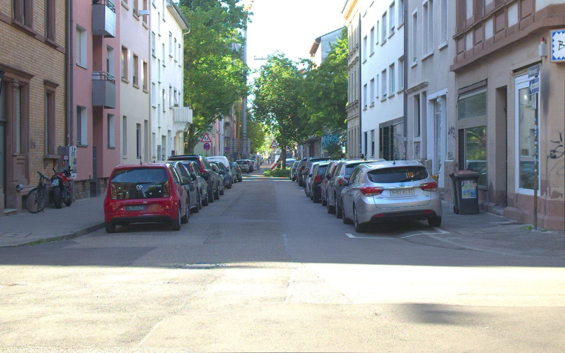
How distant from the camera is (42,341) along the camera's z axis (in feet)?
27.3

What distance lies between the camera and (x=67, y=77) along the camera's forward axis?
102 ft

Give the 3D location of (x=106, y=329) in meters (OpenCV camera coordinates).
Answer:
(-1.53, 1.37, 8.85)

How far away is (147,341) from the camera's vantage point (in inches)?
328

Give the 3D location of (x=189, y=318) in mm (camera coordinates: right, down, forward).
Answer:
(-868, 1372, 9570)

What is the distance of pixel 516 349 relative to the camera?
26.8 ft

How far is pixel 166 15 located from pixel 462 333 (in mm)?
50320

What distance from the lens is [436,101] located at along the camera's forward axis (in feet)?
114

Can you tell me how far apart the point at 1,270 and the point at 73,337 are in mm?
5596

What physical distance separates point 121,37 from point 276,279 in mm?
27858

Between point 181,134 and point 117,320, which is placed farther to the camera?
point 181,134

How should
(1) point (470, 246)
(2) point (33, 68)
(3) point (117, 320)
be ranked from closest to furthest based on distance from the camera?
(3) point (117, 320) < (1) point (470, 246) < (2) point (33, 68)

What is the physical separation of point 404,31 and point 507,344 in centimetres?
3682

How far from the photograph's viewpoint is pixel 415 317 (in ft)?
31.3

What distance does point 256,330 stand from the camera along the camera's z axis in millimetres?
8834

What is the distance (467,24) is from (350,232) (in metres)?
10.1

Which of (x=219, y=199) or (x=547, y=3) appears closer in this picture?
(x=547, y=3)

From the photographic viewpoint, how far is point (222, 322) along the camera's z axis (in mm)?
9155

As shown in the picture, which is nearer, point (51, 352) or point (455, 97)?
point (51, 352)

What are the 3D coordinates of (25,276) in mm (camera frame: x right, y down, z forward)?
(-3293, 1336, 13024)

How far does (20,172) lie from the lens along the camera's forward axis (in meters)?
25.6

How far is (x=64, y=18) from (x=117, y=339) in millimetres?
23523

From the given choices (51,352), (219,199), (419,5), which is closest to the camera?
(51,352)
